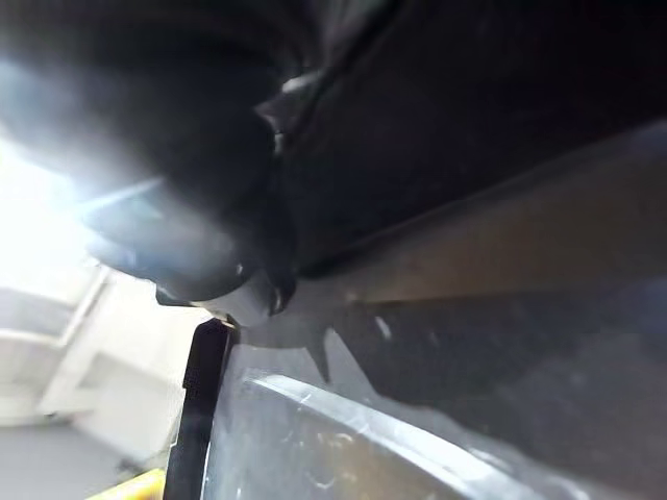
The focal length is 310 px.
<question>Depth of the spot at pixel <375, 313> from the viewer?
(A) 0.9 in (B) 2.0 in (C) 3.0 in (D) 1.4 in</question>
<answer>C</answer>
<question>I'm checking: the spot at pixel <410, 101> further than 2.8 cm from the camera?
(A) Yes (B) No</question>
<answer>A</answer>
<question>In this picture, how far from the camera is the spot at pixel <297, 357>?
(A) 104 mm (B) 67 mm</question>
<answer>A</answer>
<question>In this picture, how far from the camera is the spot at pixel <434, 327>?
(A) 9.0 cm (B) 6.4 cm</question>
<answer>B</answer>
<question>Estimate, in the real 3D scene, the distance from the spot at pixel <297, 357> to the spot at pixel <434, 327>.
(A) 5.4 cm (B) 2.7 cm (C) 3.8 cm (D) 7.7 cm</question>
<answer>A</answer>
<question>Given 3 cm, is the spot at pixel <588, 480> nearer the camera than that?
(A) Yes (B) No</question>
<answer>B</answer>
